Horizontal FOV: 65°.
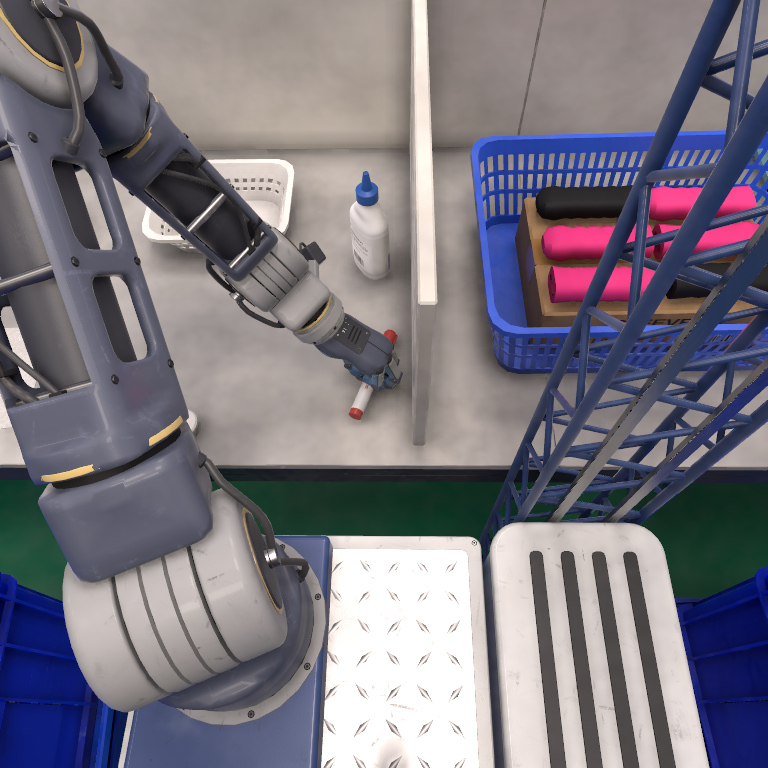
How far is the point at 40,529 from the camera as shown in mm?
1455

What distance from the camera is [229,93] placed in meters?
0.931

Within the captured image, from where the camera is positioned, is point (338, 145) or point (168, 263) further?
point (338, 145)

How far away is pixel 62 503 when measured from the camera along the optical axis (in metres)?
0.341

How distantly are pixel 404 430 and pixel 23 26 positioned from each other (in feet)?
1.824

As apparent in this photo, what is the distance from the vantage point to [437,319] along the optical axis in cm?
84.8

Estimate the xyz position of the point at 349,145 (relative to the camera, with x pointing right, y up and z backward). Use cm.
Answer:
(-5.8, 40.1, -101.3)

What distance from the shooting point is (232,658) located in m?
0.383

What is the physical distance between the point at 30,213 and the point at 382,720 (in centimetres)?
48.6

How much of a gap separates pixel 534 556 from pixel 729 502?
1.139 m

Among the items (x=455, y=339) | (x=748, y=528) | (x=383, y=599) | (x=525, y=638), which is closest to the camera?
(x=525, y=638)

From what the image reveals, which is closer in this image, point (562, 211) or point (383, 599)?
point (383, 599)

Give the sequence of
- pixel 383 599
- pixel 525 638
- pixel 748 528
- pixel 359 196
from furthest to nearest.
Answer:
pixel 748 528 → pixel 359 196 → pixel 383 599 → pixel 525 638

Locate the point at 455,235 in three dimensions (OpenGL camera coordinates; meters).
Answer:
(0.109, 0.227, -0.922)

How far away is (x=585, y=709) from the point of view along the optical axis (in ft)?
1.591

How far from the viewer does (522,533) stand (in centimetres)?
55.6

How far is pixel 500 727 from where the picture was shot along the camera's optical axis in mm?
517

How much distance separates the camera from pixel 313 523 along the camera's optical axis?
1444 millimetres

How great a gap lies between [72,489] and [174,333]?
532 mm

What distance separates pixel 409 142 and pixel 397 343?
39.0 cm

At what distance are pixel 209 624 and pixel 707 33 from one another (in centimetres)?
37.9

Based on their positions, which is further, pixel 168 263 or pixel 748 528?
pixel 748 528

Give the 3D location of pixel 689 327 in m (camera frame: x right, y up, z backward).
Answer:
(0.146, 0.027, -0.288)
